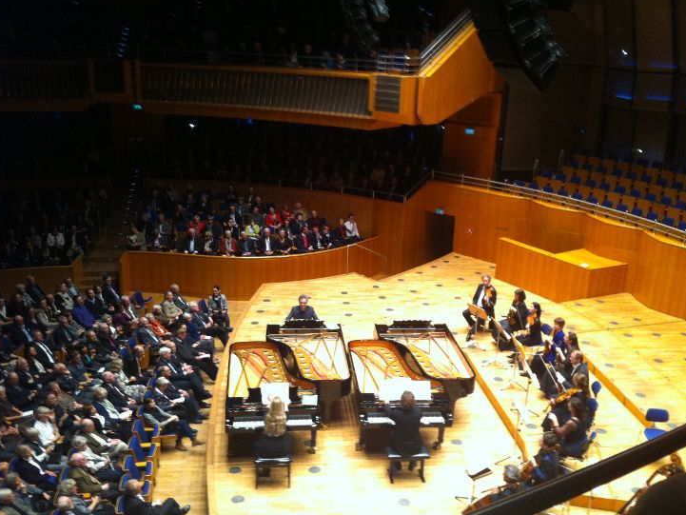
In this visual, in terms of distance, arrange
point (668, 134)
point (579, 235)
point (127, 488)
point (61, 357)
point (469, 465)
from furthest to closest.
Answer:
point (668, 134), point (579, 235), point (61, 357), point (469, 465), point (127, 488)

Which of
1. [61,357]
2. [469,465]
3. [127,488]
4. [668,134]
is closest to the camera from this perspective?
[127,488]

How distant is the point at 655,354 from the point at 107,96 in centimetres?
1411

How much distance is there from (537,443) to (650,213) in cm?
727

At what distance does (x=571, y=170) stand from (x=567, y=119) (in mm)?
2244

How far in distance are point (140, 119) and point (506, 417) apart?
15018 mm

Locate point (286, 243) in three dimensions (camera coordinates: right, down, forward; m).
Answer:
(-1.25, -0.32, 15.98)

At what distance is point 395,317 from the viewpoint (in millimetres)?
12584

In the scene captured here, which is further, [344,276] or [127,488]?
[344,276]

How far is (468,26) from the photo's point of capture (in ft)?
52.6

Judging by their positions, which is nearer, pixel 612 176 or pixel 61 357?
pixel 61 357

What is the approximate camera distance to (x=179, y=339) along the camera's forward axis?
443 inches

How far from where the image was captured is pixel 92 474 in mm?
7675

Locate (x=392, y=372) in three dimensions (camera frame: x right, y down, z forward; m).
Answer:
(0.63, 1.46, 9.09)

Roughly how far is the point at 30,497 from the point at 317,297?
7093mm

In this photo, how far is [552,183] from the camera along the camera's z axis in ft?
54.0

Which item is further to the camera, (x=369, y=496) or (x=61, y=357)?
(x=61, y=357)

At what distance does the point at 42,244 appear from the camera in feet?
50.0

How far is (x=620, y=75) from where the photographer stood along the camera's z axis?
18213 millimetres

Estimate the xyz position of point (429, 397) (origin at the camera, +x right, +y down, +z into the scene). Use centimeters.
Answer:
(100, 162, 829)

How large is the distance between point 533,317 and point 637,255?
4.04m

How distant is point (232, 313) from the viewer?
1505 cm

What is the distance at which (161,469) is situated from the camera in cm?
892
